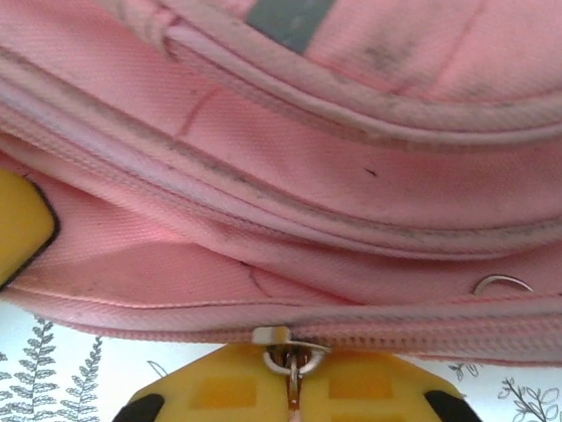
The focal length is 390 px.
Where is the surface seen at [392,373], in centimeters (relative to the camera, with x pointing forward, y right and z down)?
(7.3, 2.1, 3.0)

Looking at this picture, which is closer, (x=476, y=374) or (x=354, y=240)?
(x=354, y=240)

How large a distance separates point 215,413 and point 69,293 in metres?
0.058

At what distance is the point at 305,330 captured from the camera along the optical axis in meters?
0.084

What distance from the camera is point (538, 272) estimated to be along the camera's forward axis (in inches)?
4.07

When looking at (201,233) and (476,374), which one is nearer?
(201,233)

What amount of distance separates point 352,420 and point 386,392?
0.010 metres

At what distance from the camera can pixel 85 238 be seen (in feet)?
0.346

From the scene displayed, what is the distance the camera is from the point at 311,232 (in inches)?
3.81

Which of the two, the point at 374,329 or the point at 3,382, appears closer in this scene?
the point at 374,329

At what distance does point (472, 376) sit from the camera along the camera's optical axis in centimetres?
12.4

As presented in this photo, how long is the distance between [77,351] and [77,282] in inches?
1.75

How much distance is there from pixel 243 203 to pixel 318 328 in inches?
1.36

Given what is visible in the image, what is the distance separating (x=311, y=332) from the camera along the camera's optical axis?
0.083m

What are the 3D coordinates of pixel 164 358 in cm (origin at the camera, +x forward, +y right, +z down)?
(13.0, -3.8, 4.8)

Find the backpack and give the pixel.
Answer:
(364, 159)

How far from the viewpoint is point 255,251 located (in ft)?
0.322

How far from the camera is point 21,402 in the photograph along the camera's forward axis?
0.132 meters
